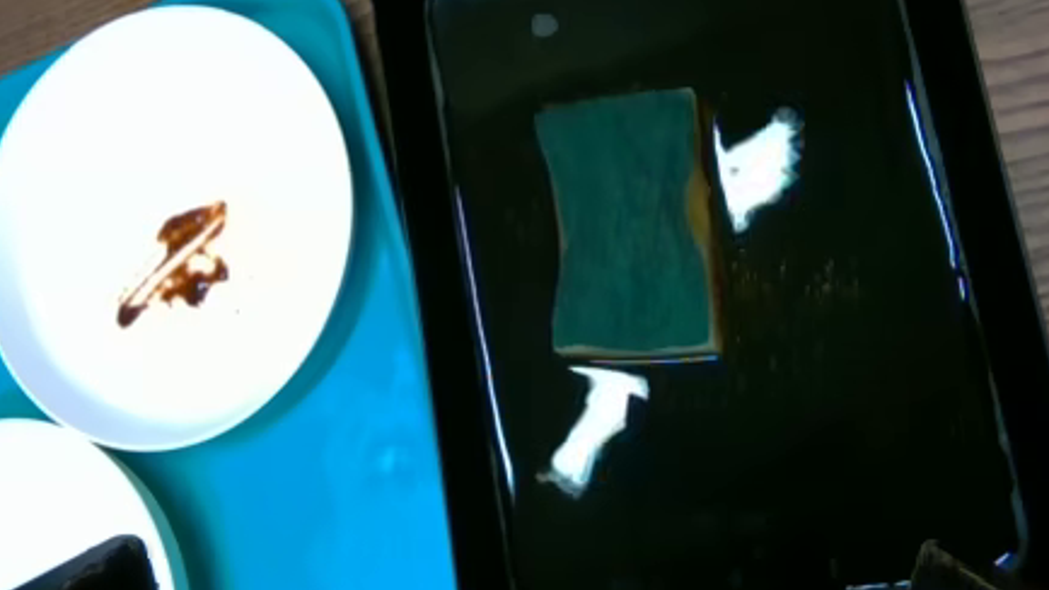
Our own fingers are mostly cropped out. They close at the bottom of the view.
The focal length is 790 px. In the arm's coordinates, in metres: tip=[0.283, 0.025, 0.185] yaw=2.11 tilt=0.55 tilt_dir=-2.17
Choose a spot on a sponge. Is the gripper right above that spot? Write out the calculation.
Sponge: at (629, 226)
Going straight down, the gripper lands at: (664, 429)
Gap right in the image ≈ -0.010 m
Gap up in the image ≈ 0.070 m
Image right, in the arm's axes = (cos(yaw), sin(yaw)) = (cos(2.11), sin(2.11)) = (-0.513, 0.858)
Image up, in the arm's axes = (-sin(yaw), cos(yaw)) = (-0.858, -0.513)
Move = gap right × image right + gap up × image up = -0.010 × (-0.513, 0.858) + 0.070 × (-0.858, -0.513) = (-0.055, -0.044) m
New position = tip + move = (0.283, 0.025) + (-0.055, -0.044) = (0.228, -0.019) m
Length of the move = √((-0.055)² + (-0.044)²) = 0.070 m
Lined up (within 0.02 m)? 0.070 ≥ 0.02, so no
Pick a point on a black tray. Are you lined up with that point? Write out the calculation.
Black tray: at (849, 443)
Going straight down, the gripper lands at: (664, 429)
Gap right in the image ≈ 0.061 m
Gap up in the image ≈ -0.003 m
Image right, in the arm's axes = (cos(yaw), sin(yaw)) = (cos(2.11), sin(2.11)) = (-0.513, 0.858)
Image up, in the arm's axes = (-sin(yaw), cos(yaw)) = (-0.858, -0.513)
Move = gap right × image right + gap up × image up = 0.061 × (-0.513, 0.858) + (-0.003) × (-0.858, -0.513) = (-0.029, 0.054) m
New position = tip + move = (0.283, 0.025) + (-0.029, 0.054) = (0.254, 0.079) m
Length of the move = √((-0.029)² + 0.054²) = 0.061 m
Lined up (within 0.02 m)? 0.061 ≥ 0.02, so no
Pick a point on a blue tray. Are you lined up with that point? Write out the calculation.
Blue tray: at (320, 494)
Going straight down, the gripper lands at: (664, 429)
Gap right in the image ≈ -0.137 m
Gap up in the image ≈ -0.031 m
Image right, in the arm's axes = (cos(yaw), sin(yaw)) = (cos(2.11), sin(2.11)) = (-0.513, 0.858)
Image up, in the arm's axes = (-sin(yaw), cos(yaw)) = (-0.858, -0.513)
Move = gap right × image right + gap up × image up = -0.137 × (-0.513, 0.858) + (-0.031) × (-0.858, -0.513) = (0.097, -0.102) m
New position = tip + move = (0.283, 0.025) + (0.097, -0.102) = (0.380, -0.077) m
Length of the move = √(0.097² + (-0.102)²) = 0.141 m
Lined up (within 0.02 m)? 0.141 ≥ 0.02, so no
